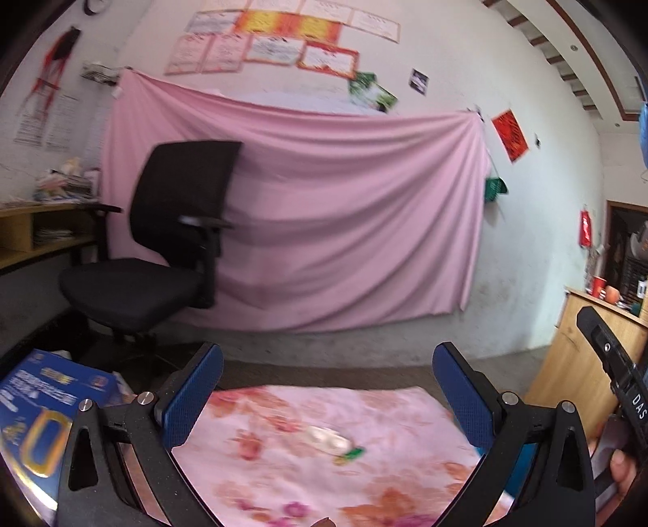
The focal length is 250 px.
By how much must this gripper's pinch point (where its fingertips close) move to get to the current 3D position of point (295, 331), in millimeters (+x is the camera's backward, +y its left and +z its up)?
(-939, 128, -219)

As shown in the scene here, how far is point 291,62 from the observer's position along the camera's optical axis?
2.720 feet

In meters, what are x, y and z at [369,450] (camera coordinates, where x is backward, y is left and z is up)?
(-0.244, -0.054, -0.215)

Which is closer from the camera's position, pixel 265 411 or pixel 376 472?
pixel 376 472

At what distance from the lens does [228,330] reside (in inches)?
42.25

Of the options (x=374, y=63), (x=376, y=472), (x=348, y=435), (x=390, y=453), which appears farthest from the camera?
(x=374, y=63)

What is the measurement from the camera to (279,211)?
0.942m

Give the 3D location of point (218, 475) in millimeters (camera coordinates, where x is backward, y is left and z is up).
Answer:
(-160, 100, -189)

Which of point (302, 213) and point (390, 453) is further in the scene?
point (302, 213)

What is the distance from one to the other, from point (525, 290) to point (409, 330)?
109.1cm

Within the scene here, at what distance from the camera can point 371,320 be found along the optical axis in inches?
44.38

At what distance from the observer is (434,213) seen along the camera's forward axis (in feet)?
3.483

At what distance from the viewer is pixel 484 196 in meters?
1.080

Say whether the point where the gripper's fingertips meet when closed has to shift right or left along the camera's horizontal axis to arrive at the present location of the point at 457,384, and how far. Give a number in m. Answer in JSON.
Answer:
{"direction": "right", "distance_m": 0.051}

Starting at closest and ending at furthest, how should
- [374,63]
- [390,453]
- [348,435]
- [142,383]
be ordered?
[390,453], [348,435], [142,383], [374,63]

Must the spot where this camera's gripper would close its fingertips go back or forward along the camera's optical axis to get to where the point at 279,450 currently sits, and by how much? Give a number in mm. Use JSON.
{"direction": "forward", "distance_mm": 92}

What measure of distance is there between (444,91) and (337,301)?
128.6 centimetres

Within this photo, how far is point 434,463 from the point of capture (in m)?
0.211

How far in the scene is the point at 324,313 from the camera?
1.059 m

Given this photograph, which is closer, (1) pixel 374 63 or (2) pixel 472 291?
(1) pixel 374 63

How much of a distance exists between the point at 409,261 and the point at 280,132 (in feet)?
2.569

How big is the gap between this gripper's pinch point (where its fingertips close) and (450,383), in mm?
69

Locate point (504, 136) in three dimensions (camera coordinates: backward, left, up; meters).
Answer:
(-1.118, -1.159, 0.892)

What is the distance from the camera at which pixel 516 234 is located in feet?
4.261

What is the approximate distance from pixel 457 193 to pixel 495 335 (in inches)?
43.30

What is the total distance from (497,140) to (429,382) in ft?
4.981

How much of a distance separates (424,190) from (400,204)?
15.1cm
